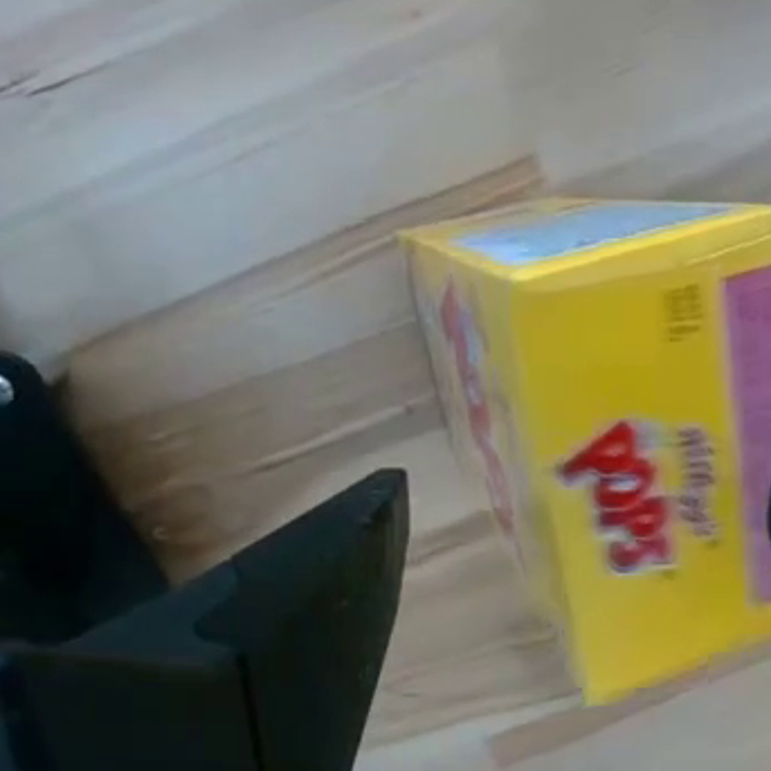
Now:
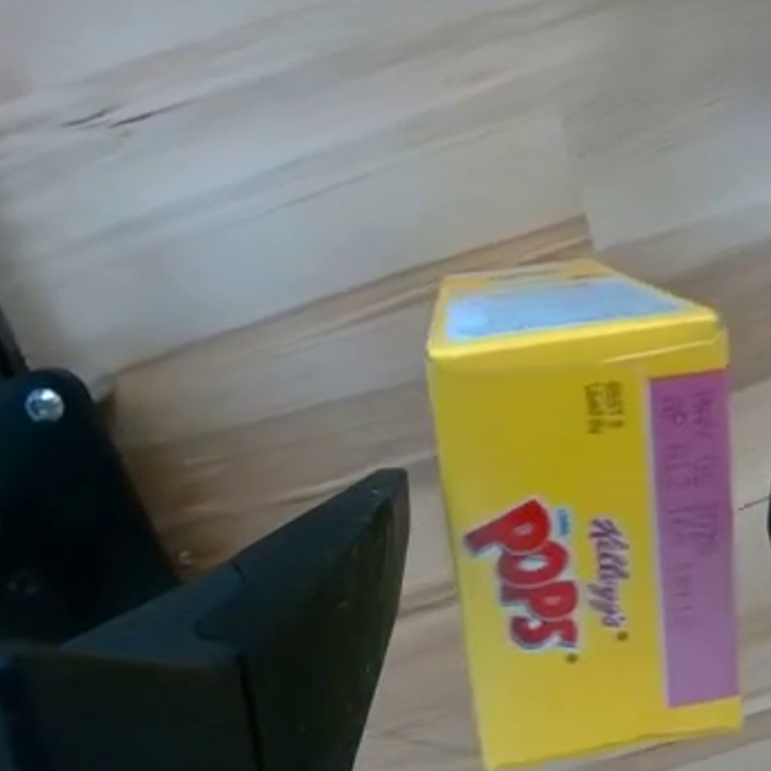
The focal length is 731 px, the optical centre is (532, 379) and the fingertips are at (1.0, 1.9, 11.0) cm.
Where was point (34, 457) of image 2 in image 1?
out of view
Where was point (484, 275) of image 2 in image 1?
[446, 222]
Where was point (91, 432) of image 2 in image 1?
[46, 415]
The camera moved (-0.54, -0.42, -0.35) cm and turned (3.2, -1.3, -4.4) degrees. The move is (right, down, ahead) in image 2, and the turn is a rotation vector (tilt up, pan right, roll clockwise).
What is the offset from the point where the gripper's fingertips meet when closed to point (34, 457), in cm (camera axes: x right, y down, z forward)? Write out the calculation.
In image 1: out of view, so can't triangulate
Depth by eye: about 19.6 cm
Right of the camera = (x - centre x) * depth / focal length = (34 - 532) * 19.6 / 731 = -13.4 cm
Down from the camera = (y - centre y) * depth / focal length = (457 - 379) * 19.6 / 731 = 2.1 cm
From the fingertips = (right, down, depth) - fingertips = (-13.4, 2.1, 19.6) - (1.0, 1.9, 11.0) = (-14.4, 0.2, 8.6) cm
Between the fingers? no
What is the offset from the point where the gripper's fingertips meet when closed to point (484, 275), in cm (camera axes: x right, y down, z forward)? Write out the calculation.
In image 1: (446, 222)
Lens distortion: small
Corrected for the turn = (446, 222) rotated by (-3.2, 1.3, 4.4) degrees = (474, 259)
Shift in y = 259 - 275 = -16 px
Pixels from centre = 259 - 379 = -120 px
Depth = (focal length * move down - pixels from centre * move ahead) / shift = (731 * (-0.42) - (-120) * (-0.35)) / (-16) = (-307.02 - 42) / (-16) = -349.02 / (-16) = 21.8 cm
Right of the camera = (x - centre x) * depth / focal length = (484 - 532) * 21.8 / 731 = -1.4 cm
Down from the camera = (y - centre y) * depth / focal length = (275 - 379) * 21.8 / 731 = -3.1 cm
From the fingertips = (right, down, depth) - fingertips = (-1.4, -3.1, 21.8) - (1.0, 1.9, 11.0) = (-2.4, -5.0, 10.8) cm
Between the fingers? no
